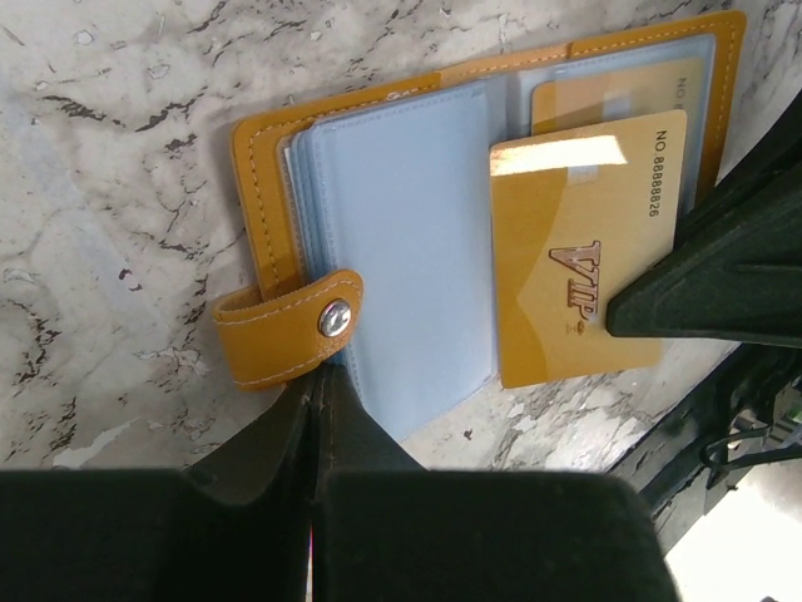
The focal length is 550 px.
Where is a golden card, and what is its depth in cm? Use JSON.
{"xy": [585, 181], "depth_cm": 15.4}
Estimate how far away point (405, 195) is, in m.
0.137
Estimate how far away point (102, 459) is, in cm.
13.1
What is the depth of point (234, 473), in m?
0.076
